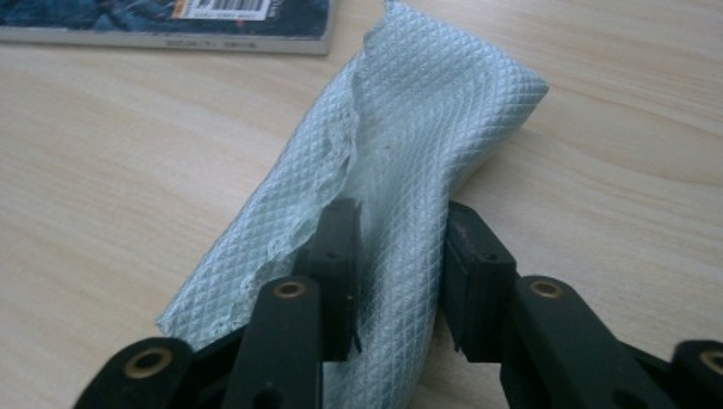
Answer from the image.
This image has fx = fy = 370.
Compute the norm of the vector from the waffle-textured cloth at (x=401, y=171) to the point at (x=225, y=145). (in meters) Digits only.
0.073
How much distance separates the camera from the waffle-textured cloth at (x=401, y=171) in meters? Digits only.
0.095
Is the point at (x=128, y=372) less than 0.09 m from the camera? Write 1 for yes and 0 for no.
1
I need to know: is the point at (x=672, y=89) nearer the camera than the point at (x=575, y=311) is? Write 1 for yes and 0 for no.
0
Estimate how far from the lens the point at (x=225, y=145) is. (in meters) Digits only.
0.135
